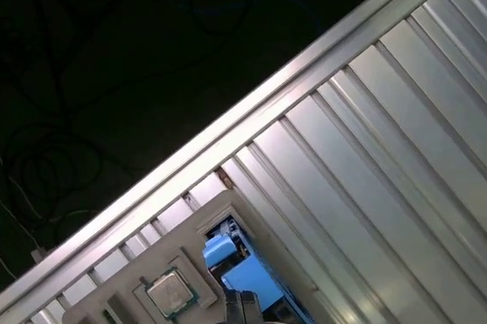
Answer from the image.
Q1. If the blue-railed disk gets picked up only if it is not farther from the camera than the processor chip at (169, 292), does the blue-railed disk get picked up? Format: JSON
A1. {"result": "yes"}

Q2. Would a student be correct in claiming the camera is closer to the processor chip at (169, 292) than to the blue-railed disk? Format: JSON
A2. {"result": "no"}

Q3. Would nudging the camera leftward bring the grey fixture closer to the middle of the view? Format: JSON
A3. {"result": "yes"}

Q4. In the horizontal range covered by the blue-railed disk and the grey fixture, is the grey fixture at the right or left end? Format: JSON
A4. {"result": "left"}

